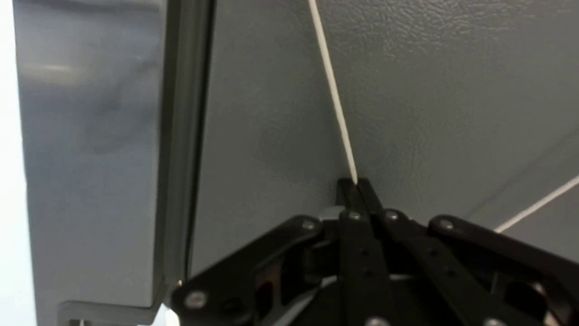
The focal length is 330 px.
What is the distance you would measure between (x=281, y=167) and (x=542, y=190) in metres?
0.14

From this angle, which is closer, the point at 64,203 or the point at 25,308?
the point at 64,203

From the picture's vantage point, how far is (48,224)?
0.17 metres

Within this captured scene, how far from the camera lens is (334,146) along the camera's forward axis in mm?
164

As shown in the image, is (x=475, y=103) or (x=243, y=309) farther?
(x=475, y=103)

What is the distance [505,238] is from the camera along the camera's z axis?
111mm

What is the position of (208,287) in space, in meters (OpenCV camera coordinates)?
(-0.022, 0.033, 0.089)

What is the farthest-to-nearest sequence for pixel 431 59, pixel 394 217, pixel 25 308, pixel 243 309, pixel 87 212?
pixel 25 308, pixel 87 212, pixel 431 59, pixel 394 217, pixel 243 309

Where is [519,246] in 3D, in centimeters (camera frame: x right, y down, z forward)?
(7.3, 2.7, 10.6)

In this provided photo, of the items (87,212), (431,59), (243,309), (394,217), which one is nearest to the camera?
(243,309)

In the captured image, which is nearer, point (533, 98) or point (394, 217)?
point (394, 217)

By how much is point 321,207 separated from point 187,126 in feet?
0.26

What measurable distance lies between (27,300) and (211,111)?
6.18 inches

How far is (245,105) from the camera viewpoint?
15.6 cm

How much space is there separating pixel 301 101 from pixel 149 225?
102mm

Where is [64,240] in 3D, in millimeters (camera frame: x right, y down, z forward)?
(-120, 41, 175)

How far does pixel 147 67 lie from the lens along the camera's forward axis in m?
0.15

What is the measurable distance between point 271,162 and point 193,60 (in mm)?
60

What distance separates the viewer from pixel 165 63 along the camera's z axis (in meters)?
0.15

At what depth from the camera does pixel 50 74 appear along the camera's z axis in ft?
0.48

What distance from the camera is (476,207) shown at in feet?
0.58

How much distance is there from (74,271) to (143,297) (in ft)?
0.13

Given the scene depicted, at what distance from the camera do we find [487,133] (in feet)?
0.53
